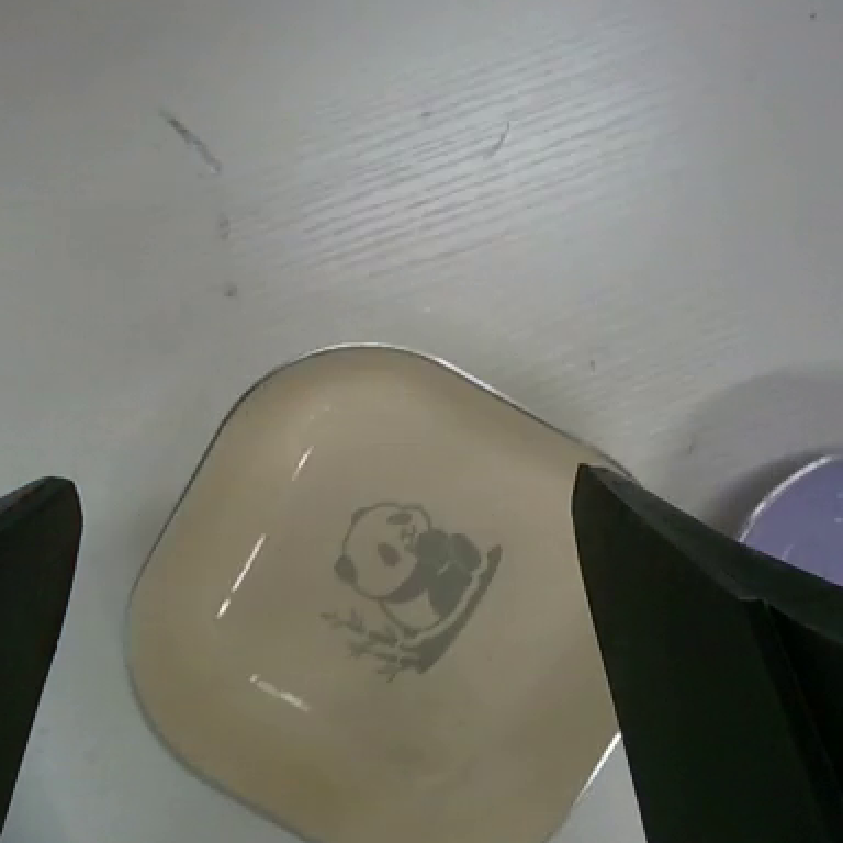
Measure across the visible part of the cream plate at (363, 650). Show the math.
True size: about 16.1 cm
Edges: (281, 825), (515, 409)
Apparent size = sqrt((515 - 281)^2 + (825 - 409)^2) = 477 px
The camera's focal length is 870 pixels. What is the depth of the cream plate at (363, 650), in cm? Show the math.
Depth = focal length * true size / apparent size = 870 * 16.1 / 477 = 29.4 cm
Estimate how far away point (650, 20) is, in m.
0.267
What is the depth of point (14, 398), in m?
0.290
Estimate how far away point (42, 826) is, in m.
0.299
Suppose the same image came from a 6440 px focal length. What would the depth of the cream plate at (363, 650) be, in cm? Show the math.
Depth = focal length * true size / apparent size = 6440 * 16.1 / 477 = 217.4 cm
